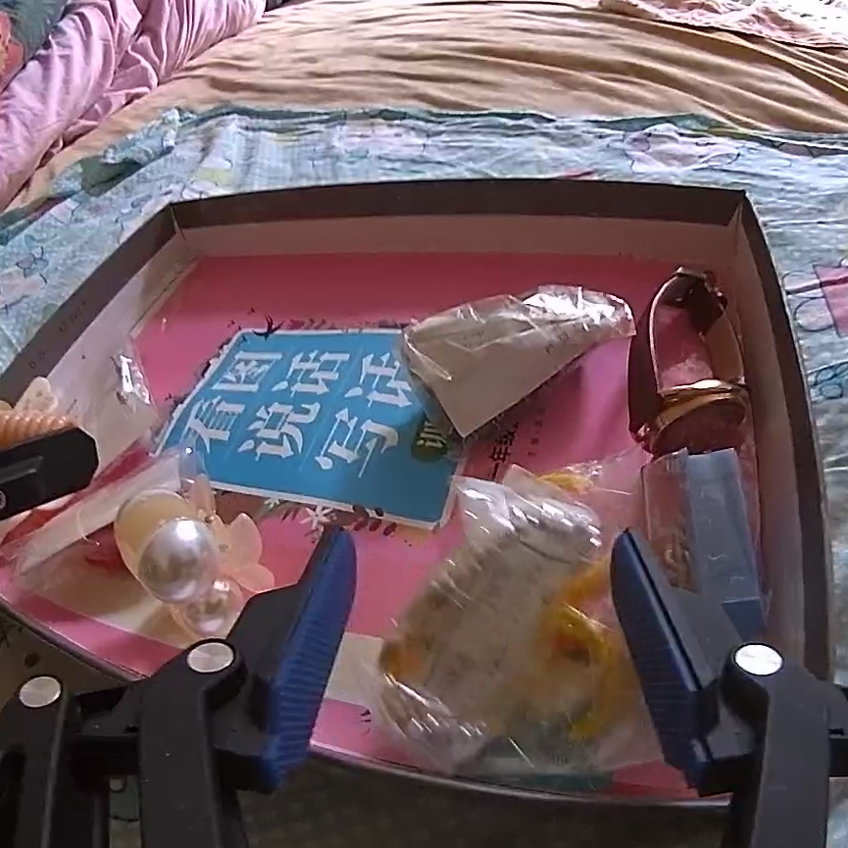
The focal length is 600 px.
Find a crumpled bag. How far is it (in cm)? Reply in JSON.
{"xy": [518, 347], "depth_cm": 18.8}
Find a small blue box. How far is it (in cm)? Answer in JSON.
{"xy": [715, 524], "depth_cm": 12.7}
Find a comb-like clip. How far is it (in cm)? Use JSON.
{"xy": [489, 600], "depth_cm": 13.0}
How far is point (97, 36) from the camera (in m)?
0.63
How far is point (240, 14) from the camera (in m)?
0.96
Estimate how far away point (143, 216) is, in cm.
39.5
